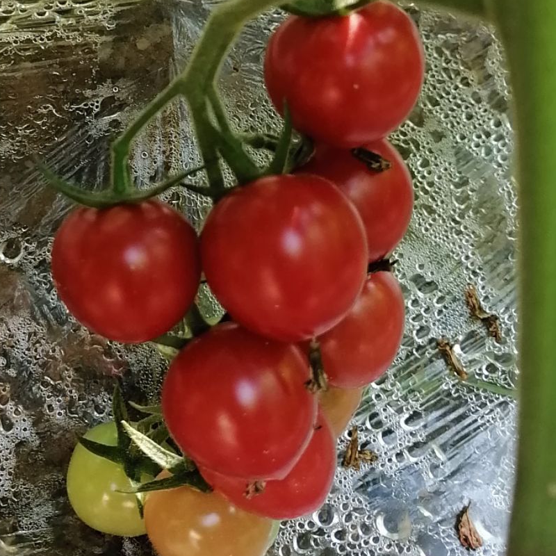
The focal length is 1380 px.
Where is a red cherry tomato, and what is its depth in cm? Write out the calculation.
Position in the image: (285, 255)
Endpoints: (233, 191), (338, 320)
Size in the image = sqrt((338 - 233)^2 + (320 - 191)^2) = 166 px
Actual size: about 2.5 cm
Depth = focal length * actual size / size in the image = 1380 * 2.5 / 166 = 20.8 cm
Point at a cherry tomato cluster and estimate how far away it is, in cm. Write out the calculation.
Position in the image: (268, 303)
Endpoints: (158, 553), (379, 1)
Size in the image = sqrt((379 - 158)^2 + (553 - 1)^2) = 595 px
Actual size: about 9.4 cm
Depth = focal length * actual size / size in the image = 1380 * 9.4 / 595 = 21.8 cm
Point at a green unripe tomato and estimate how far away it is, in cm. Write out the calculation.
Position in the image: (103, 488)
Endpoints: (84, 434), (121, 536)
Size in the image = sqrt((121 - 84)^2 + (536 - 434)^2) = 109 px
Actual size: about 2.2 cm
Depth = focal length * actual size / size in the image = 1380 * 2.2 / 109 = 27.9 cm
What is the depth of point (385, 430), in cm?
30.6
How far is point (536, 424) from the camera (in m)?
0.133
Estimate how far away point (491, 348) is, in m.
0.314
